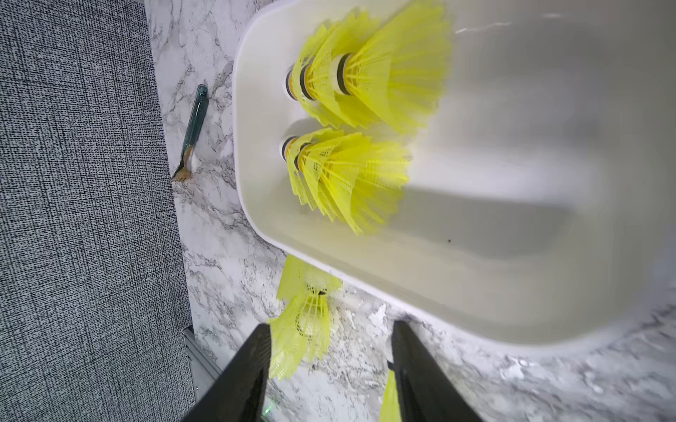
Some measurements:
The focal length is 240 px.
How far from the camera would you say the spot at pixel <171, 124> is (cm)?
45.9
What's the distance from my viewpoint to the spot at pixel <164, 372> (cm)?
59.7
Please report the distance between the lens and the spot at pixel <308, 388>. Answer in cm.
31.1
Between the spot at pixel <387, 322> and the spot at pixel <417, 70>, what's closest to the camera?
spot at pixel <417, 70>
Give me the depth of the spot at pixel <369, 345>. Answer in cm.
23.6
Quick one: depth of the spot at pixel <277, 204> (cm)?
23.0
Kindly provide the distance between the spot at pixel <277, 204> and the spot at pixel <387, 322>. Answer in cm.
14.7
